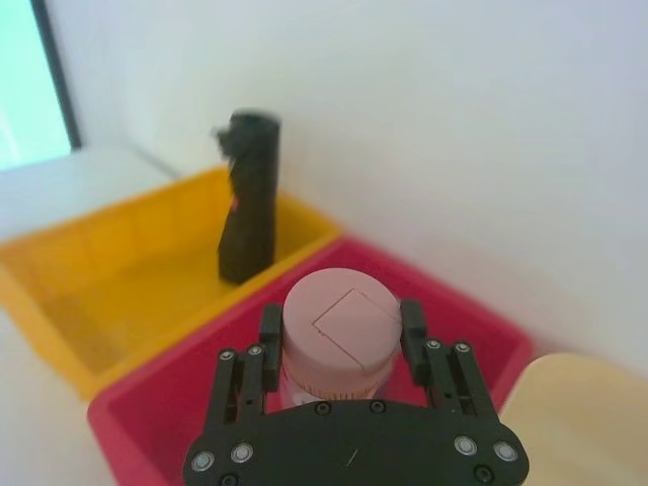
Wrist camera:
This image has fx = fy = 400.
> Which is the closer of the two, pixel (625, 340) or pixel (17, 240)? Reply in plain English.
The closer one is pixel (625, 340).
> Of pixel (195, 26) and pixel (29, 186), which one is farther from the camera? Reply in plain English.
Pixel (29, 186) is the farther one.
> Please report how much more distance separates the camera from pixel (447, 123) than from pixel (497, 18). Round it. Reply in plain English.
Something like 5 centimeters.
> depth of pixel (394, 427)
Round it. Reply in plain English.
It's 11 centimeters away.
